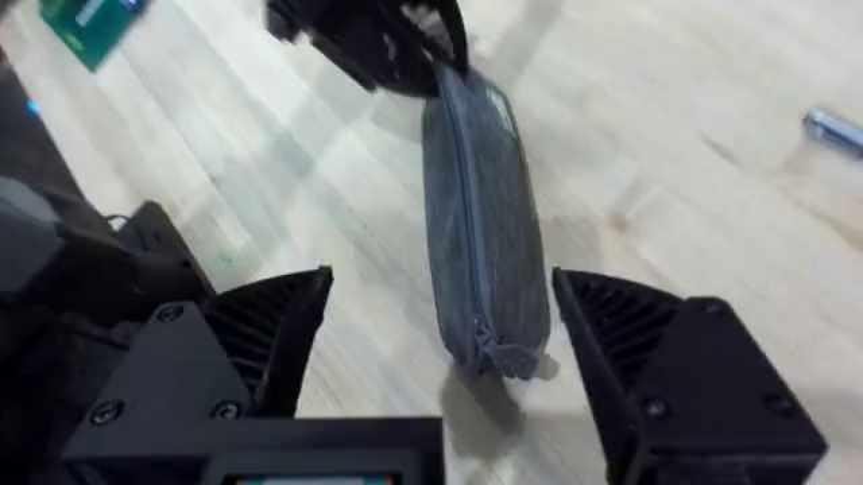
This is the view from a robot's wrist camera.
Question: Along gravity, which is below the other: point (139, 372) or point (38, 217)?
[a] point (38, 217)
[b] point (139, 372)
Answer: [a]

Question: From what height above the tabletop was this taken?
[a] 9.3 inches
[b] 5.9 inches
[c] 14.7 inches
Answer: [c]

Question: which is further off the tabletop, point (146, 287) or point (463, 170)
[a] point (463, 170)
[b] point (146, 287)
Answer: [a]

